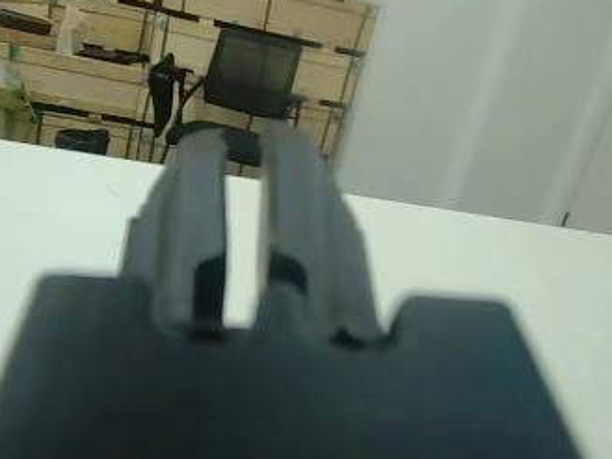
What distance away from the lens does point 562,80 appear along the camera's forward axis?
2451 millimetres

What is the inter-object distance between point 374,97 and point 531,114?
67.7cm

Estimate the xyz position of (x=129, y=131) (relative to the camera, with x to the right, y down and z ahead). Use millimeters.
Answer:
(-824, -460, 2466)

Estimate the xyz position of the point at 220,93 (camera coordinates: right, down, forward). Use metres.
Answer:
(-0.365, -0.583, 2.293)

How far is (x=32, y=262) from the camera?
0.336 meters

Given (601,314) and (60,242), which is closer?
(60,242)

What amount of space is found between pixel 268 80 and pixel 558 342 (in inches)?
79.52

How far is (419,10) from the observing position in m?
2.330

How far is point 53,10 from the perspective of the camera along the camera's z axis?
2314 mm

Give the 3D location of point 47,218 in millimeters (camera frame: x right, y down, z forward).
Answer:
(-196, -8, 399)

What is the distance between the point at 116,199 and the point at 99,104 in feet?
7.081

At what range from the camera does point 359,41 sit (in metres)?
2.519

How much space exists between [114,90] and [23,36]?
461 mm

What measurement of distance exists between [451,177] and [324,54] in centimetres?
80.7

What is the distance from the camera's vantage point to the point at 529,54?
240.2cm

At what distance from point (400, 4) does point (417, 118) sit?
0.493 m

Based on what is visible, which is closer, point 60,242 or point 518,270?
point 60,242

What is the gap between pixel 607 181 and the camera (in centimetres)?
234.3

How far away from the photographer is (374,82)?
2425 mm

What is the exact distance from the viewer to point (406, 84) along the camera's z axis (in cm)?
243.5
